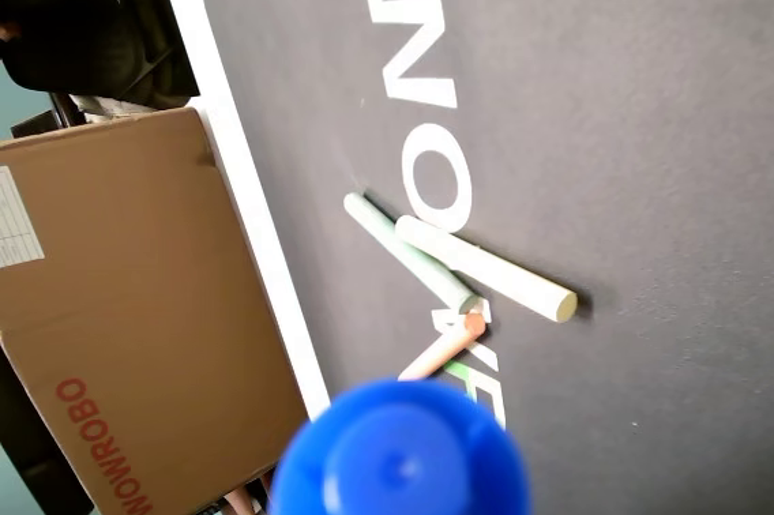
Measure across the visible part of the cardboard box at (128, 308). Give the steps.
Actual span ≈ 39.6 cm
Edge pixels: (65, 130), (201, 510)
Span in the image = √((201 − 65)² + (510 − 130)²) = 404 px
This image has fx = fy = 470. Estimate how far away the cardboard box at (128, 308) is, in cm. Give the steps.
Distance = focal length × actual span / span in the image = 470 × 39.6 / 404 = 46.1 cm
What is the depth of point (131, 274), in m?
0.44
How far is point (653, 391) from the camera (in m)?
0.13
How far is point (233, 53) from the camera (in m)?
0.27
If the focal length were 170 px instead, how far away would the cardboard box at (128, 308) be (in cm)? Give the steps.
Distance = focal length × actual span / span in the image = 170 × 39.6 / 404 = 16.7 cm
